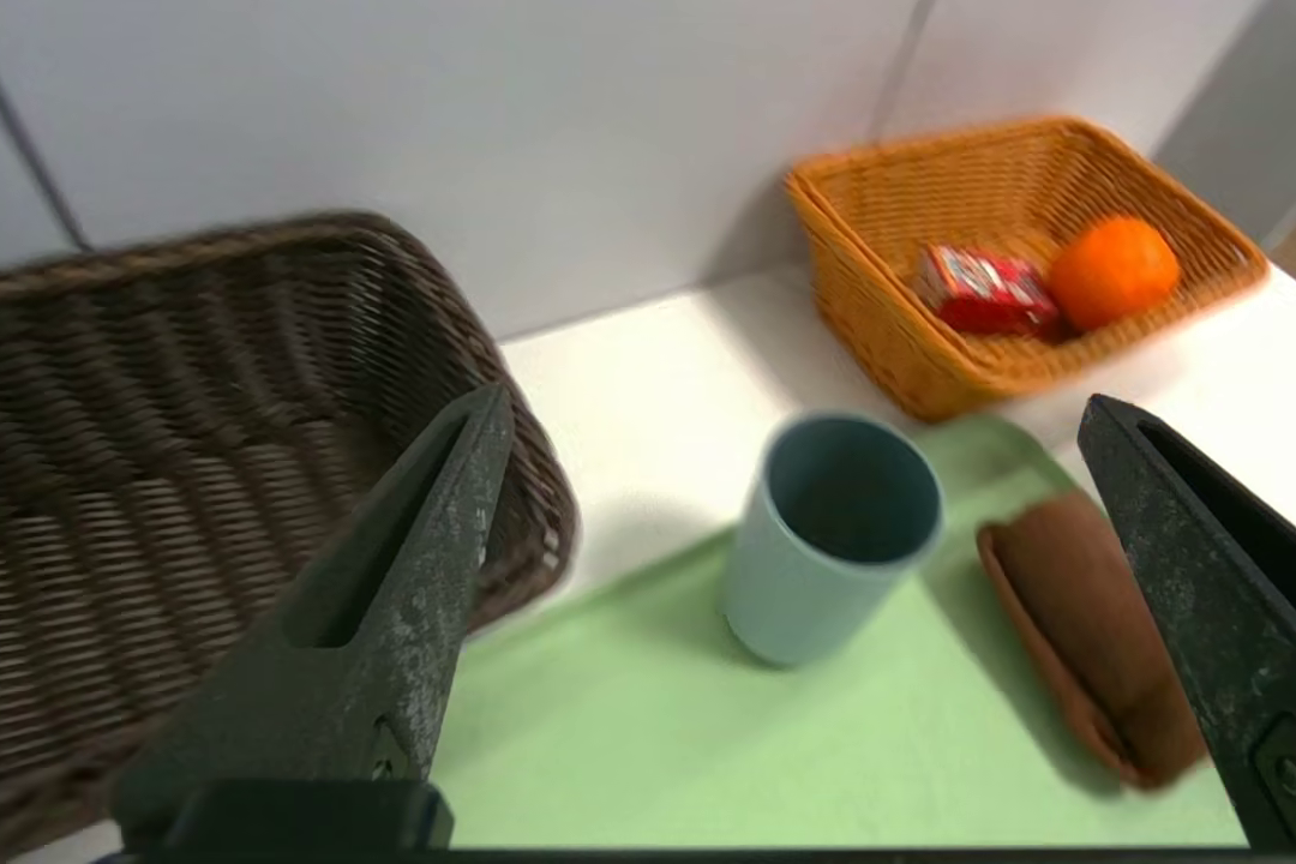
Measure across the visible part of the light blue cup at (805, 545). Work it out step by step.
Physical span ≈ 11.2 cm
Edge pixels: (731, 627), (904, 438)
Span in pixels = sqrt((904 - 731)^2 + (627 - 438)^2) = 256 px
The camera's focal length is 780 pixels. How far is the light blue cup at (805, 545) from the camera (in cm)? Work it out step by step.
Depth = focal length * physical span / span in pixels = 780 * 11.2 / 256 = 34.1 cm
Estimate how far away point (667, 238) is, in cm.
45.6
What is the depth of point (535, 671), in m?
0.332
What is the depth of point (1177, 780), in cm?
32.3
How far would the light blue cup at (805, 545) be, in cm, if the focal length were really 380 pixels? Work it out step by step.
Depth = focal length * physical span / span in pixels = 380 * 11.2 / 256 = 16.6 cm
